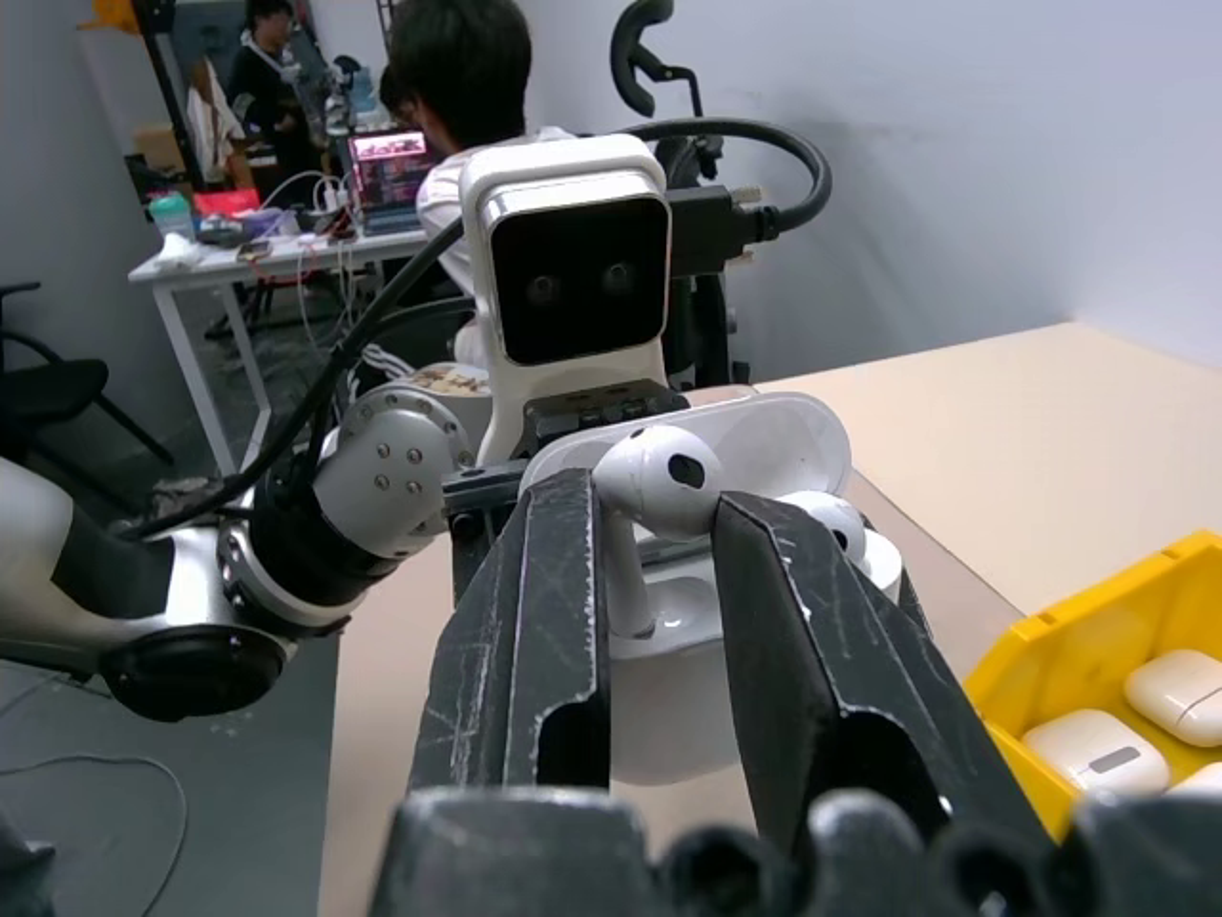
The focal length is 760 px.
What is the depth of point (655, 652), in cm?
10.7
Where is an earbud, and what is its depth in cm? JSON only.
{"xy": [850, 520], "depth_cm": 10.8}
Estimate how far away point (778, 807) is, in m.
0.070
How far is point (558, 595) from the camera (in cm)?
6.8
